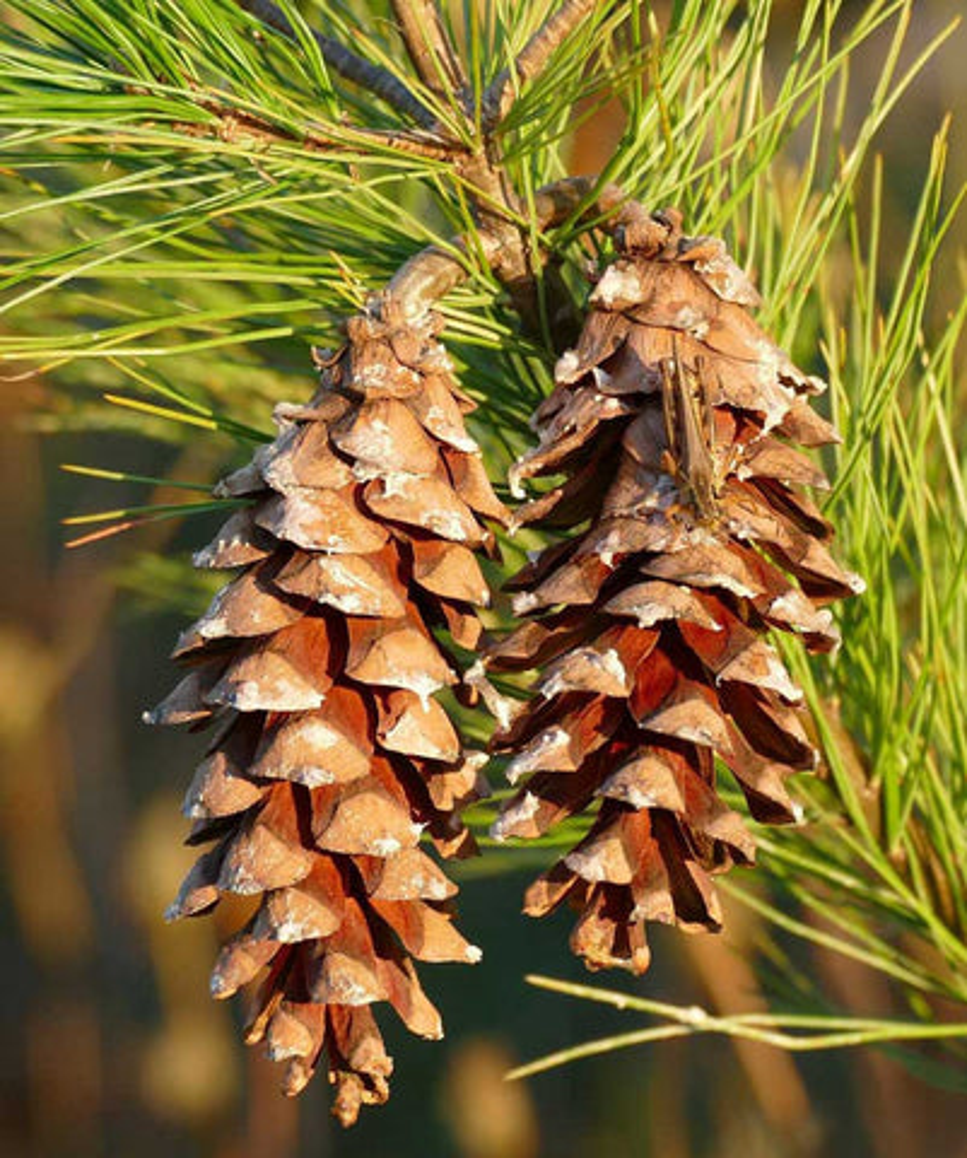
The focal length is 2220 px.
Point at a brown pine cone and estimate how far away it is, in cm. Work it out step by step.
Position in the image: (343, 705)
Opposite edges: (300, 1089), (387, 300)
Size in the image = √((387 − 300)² + (1089 − 300)²) = 794 px
Physical size ≈ 13.0 cm
Depth = focal length × physical size / size in the image = 2220 × 13.0 / 794 = 36.3 cm
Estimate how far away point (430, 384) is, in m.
0.367
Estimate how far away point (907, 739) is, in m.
0.461
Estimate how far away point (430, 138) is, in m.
0.411
